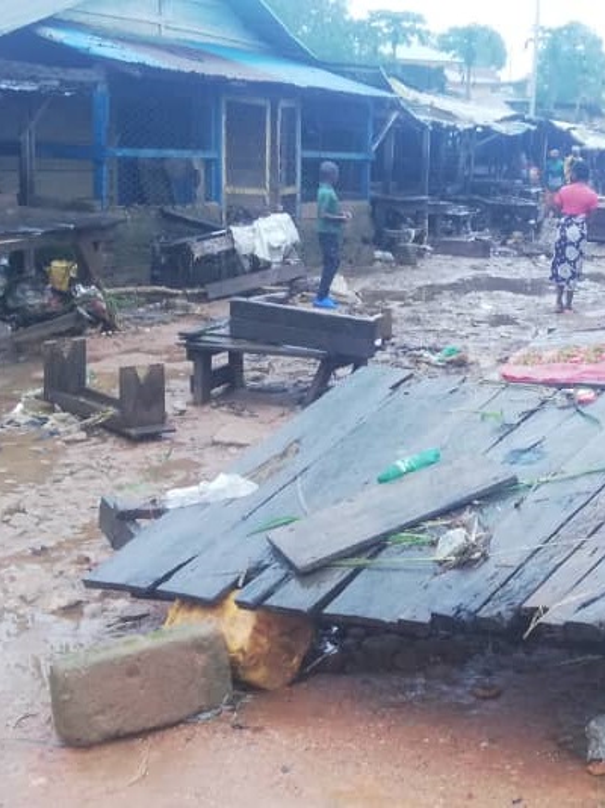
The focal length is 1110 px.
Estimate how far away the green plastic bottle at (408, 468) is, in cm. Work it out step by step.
Edges: (376, 477), (440, 451)
Actual span: about 28.9 cm
Span in the image = sqrt((440 - 376)^2 + (477 - 451)^2) = 69 px
Depth = focal length * actual span / span in the image = 1110 * 28.9 / 69 = 464.9 cm
